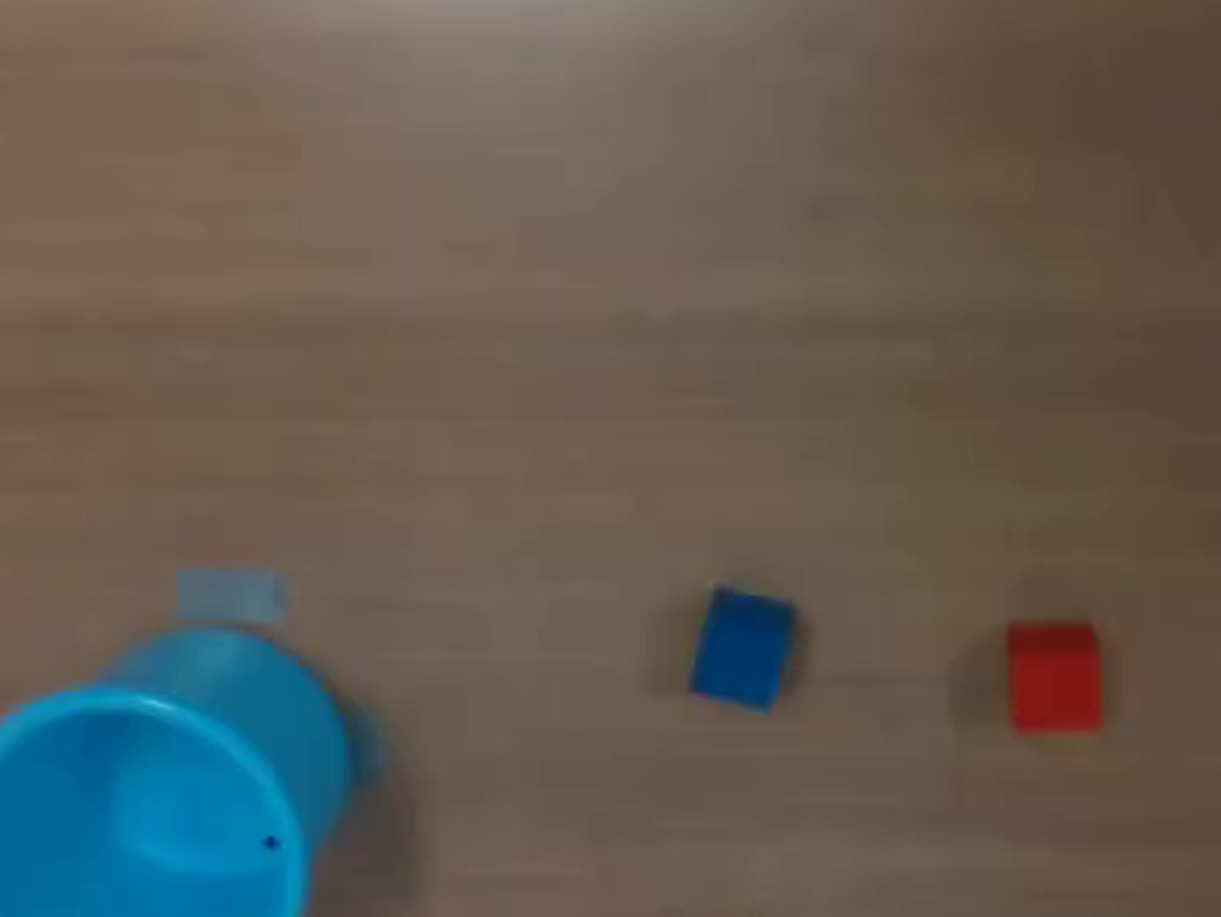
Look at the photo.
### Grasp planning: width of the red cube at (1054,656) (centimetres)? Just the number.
2.5

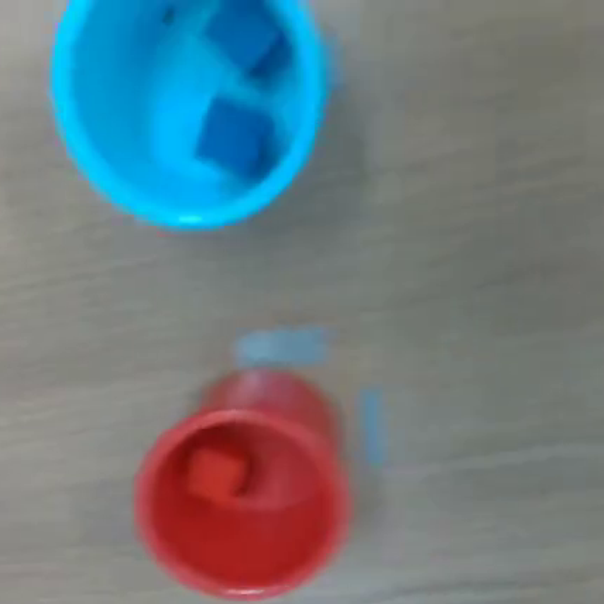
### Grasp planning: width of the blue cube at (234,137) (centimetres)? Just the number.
3.0

